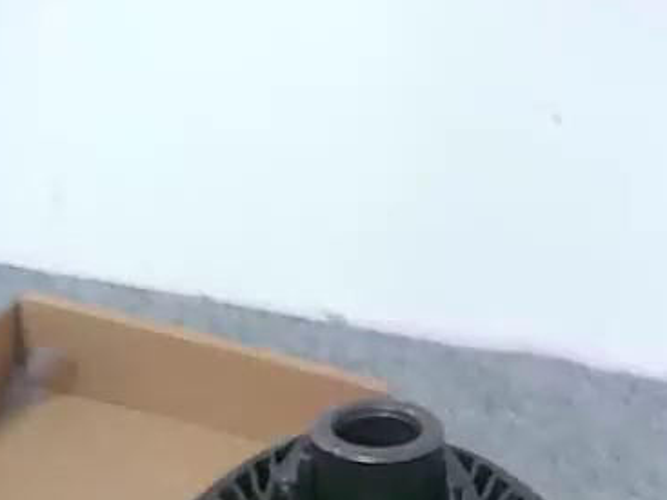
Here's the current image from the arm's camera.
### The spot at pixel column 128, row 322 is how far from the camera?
327 mm.

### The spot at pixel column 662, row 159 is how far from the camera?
368 mm.

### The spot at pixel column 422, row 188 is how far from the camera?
394 mm.

